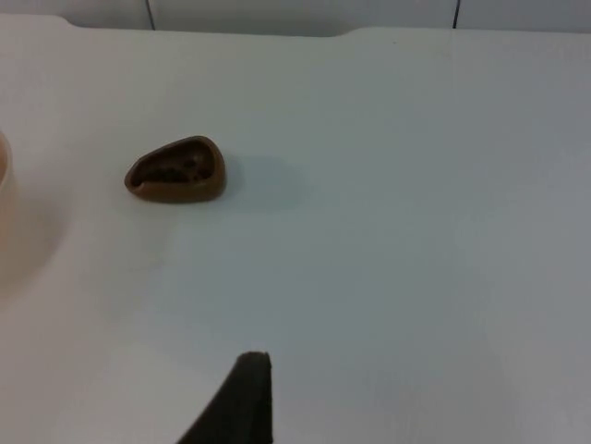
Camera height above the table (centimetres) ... 38.5
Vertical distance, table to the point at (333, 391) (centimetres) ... 0.0
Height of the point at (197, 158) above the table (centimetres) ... 2.8
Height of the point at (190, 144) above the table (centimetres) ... 3.6
